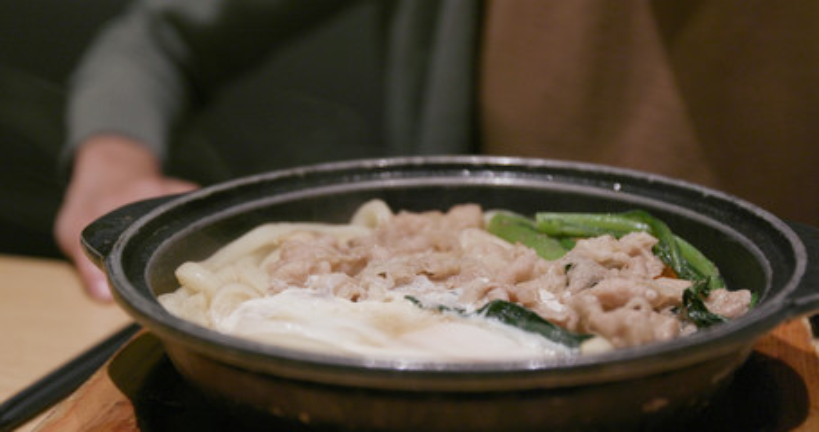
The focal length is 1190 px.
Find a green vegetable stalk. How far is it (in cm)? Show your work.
Position in the image: (618, 227)
Opposite edges: (495, 215), (724, 283)
Apparent span = √((724 - 495)² + (283 - 215)²) = 239 px
Real span ≈ 9.2 cm
Depth = focal length · real span / apparent span = 1190 · 9.2 / 239 = 45.8 cm
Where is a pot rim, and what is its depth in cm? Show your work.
Position in the image: (456, 371)
Opposite edges: (116, 296), (791, 312)
Apparent span = √((791 - 116)² + (312 - 296)²) = 675 px
Real span ≈ 18.2 cm
Depth = focal length · real span / apparent span = 1190 · 18.2 / 675 = 32.1 cm
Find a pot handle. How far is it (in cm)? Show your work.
Position in the image: (114, 227)
Opposite edges: (85, 251), (177, 195)
Apparent span = √((177 - 85)² + (251 - 195)²) = 108 px
Real span ≈ 3.7 cm
Depth = focal length · real span / apparent span = 1190 · 3.7 / 108 = 40.8 cm
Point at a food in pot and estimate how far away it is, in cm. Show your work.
Position in the image: (456, 287)
Opposite edges: (159, 297), (747, 292)
Apparent span = √((747 - 159)² + (297 - 292)²) = 588 px
Real span ≈ 20.2 cm
Depth = focal length · real span / apparent span = 1190 · 20.2 / 588 = 40.9 cm
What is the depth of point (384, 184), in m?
0.499
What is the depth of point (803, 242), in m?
0.389
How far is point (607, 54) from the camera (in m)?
0.638
